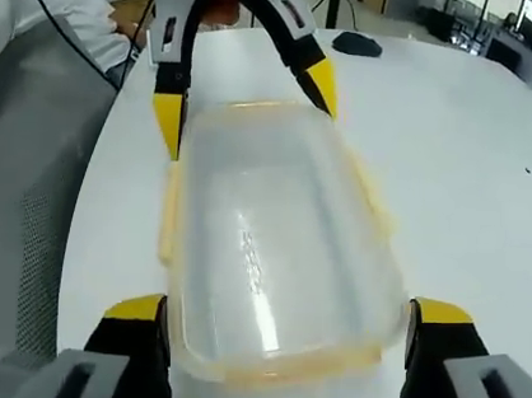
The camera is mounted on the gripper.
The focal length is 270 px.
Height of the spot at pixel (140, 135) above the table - 0 mm.
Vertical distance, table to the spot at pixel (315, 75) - 97 mm.
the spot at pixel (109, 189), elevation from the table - 0 mm.
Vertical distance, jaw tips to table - 59 mm.
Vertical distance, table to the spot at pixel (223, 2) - 140 mm.
